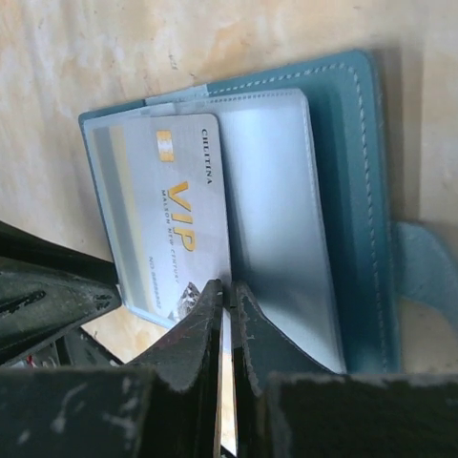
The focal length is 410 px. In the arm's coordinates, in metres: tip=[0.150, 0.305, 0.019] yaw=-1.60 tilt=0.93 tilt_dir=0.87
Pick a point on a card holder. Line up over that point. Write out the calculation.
Card holder: at (356, 191)
Where the gripper would land: (247, 281)
Offset right in the image ≈ 0.044 m
Offset up in the image ≈ 0.043 m
Image right, in the arm's axes = (cos(yaw), sin(yaw)) = (cos(-1.60), sin(-1.60)) = (-0.029, -1.000)
Image up, in the arm's axes = (-sin(yaw), cos(yaw)) = (1.000, -0.029)
Move = offset right × image right + offset up × image up = 0.044 × (-0.029, -1.000) + 0.043 × (1.000, -0.029) = (0.042, -0.045) m
Target = tip + move = (0.150, 0.305) + (0.042, -0.045) = (0.192, 0.260) m
Length of the move = √(0.042² + (-0.045)²) = 0.062 m
Lined up to begin with (within 0.02 m)? 0.062 ≥ 0.02, so no
